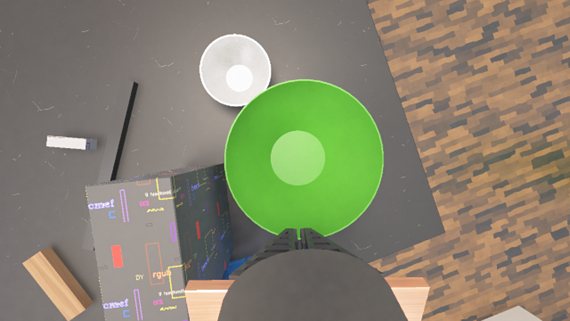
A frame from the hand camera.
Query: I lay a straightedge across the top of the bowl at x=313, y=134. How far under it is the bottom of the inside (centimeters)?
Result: 9.2 centimeters.
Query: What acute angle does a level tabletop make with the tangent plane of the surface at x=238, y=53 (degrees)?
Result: 46 deg.
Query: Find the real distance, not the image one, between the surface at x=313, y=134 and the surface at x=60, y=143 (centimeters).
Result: 38.9 centimeters.
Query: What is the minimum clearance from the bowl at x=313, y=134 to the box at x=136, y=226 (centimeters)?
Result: 2.1 centimeters.
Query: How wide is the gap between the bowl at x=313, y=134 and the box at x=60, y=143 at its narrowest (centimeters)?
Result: 23.6 centimeters.
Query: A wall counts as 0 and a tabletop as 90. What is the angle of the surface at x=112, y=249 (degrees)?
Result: 90 deg.
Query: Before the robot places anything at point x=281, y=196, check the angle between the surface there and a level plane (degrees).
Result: 55 deg.
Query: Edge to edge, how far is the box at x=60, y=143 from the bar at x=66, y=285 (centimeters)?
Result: 16.6 centimeters.
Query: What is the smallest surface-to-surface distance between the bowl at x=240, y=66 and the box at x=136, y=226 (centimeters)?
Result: 9.0 centimeters.
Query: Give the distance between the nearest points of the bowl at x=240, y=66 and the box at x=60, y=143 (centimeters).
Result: 20.0 centimeters.
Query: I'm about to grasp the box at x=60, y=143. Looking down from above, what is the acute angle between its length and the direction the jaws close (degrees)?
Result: 5 deg.
